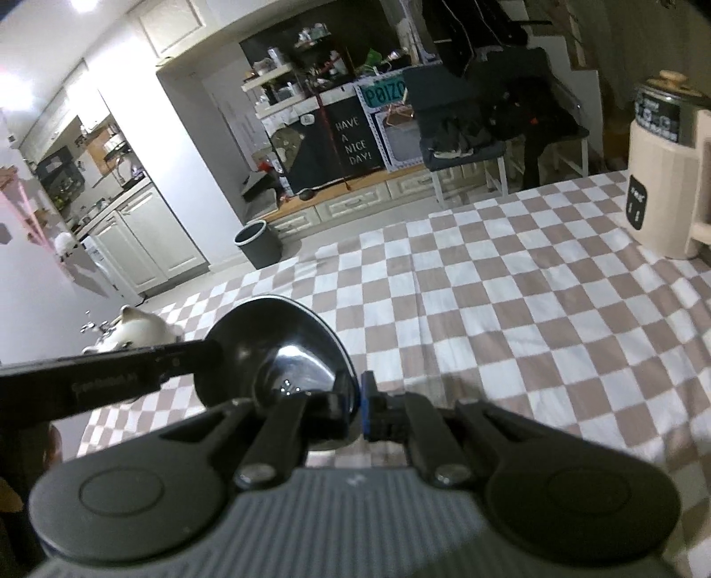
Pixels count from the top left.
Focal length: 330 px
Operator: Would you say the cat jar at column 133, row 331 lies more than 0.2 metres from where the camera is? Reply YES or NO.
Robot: YES.
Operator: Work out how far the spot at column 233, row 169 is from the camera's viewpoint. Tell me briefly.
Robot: Maybe 2.04 metres.
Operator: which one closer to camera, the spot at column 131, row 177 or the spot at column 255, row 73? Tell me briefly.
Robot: That would be the spot at column 255, row 73.
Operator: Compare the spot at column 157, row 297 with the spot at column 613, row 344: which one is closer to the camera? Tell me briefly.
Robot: The spot at column 613, row 344 is closer.
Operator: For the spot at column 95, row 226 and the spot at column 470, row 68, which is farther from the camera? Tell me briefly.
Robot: The more distant is the spot at column 95, row 226.
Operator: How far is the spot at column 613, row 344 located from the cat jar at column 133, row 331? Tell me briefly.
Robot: Roughly 0.63 metres.
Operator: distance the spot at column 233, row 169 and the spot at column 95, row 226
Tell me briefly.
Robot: They're about 1.29 metres apart.
